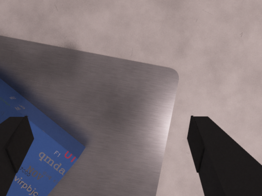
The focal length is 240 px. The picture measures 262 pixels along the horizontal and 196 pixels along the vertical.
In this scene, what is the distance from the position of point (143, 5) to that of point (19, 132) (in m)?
0.240

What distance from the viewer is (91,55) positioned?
292 millimetres

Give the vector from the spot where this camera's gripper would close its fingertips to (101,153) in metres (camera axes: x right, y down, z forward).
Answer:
(-0.027, 0.057, 0.187)

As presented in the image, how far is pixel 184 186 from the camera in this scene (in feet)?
1.002

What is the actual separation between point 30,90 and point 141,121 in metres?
0.142

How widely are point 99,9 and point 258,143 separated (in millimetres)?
264

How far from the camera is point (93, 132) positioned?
0.975 ft

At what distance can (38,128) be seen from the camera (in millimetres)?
247

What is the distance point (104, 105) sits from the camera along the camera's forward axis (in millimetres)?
295

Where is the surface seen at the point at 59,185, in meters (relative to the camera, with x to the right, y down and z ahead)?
(-0.090, 0.111, 0.300)

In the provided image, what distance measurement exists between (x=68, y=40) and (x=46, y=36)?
0.027 m

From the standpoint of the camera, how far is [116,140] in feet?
0.978

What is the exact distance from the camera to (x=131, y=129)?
0.976 ft

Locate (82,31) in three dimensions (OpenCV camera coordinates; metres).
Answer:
(-0.060, -0.082, 0.292)

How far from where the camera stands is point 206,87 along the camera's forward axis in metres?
0.299

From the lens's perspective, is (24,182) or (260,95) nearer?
(24,182)

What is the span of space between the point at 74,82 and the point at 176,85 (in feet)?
0.418

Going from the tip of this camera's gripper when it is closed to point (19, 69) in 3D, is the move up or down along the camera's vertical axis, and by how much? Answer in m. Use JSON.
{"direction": "up", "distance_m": 0.048}

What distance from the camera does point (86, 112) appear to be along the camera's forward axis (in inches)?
11.63

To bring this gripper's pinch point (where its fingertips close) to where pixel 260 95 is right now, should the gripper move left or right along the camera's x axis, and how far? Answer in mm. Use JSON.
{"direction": "right", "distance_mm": 175}

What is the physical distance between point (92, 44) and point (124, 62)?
46 millimetres

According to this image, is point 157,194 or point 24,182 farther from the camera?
point 157,194

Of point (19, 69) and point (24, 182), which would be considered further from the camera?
point (19, 69)

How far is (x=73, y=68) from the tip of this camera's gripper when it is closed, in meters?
0.197

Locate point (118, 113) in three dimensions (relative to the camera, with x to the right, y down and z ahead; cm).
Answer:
(-1.6, 2.0, 29.6)
